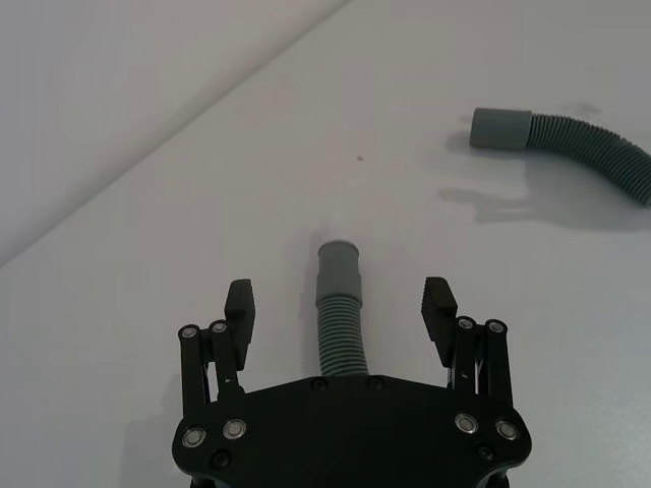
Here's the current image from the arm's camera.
Is the spot at 334,392 nearer the camera than the spot at 480,84, or is it the reverse? The spot at 334,392
What is the depth value of the spot at 453,72 (centimetres)? 36.3 cm
From where this photo was taken, how far away is the spot at 129,430 (centimetres)? 20.9 cm
